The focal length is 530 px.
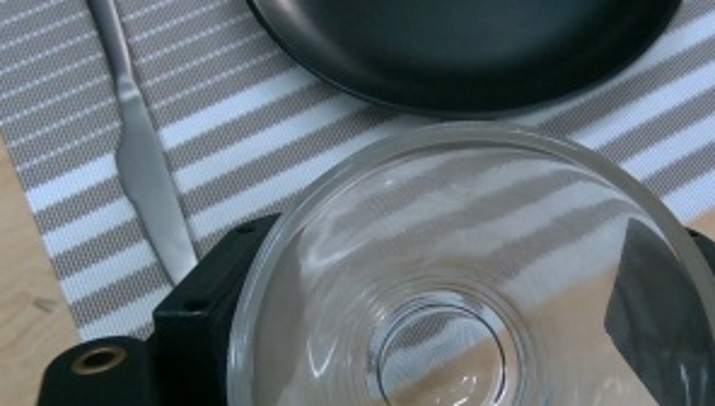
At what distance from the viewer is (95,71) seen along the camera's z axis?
0.261 m

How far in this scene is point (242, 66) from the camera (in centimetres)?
25.6

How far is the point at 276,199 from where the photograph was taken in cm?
23.5

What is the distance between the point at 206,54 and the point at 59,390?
0.714 feet

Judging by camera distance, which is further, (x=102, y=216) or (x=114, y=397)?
(x=102, y=216)

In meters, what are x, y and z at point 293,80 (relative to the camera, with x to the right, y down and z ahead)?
(-0.029, -0.056, 0.251)

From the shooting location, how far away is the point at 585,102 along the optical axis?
0.235 meters

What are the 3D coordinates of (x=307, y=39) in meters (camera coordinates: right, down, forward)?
(-0.021, -0.072, 0.242)

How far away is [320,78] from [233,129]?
47 millimetres

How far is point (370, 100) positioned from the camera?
8.91 inches

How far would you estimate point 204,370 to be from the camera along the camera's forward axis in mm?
74

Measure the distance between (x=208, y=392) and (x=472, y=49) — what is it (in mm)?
206

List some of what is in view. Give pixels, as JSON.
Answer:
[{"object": "glass", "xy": [479, 334]}]

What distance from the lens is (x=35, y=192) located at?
0.245 meters

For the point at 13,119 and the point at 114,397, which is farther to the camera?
the point at 13,119

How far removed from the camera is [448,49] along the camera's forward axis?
24.2 cm

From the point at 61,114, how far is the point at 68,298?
8.6cm

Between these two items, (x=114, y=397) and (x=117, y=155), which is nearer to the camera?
(x=114, y=397)
